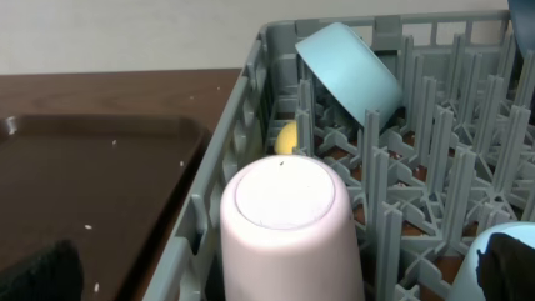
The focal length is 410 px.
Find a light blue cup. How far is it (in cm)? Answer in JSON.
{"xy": [340, 58], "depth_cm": 35.1}
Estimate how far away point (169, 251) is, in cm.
19.2
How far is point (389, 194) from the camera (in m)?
0.34
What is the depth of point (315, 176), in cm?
18.2
